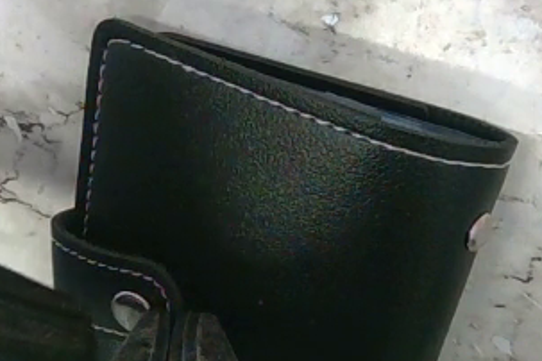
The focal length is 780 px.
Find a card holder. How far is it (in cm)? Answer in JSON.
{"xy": [292, 227], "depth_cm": 13.5}
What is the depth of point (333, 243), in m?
0.133
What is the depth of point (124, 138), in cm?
14.7
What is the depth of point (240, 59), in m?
0.144
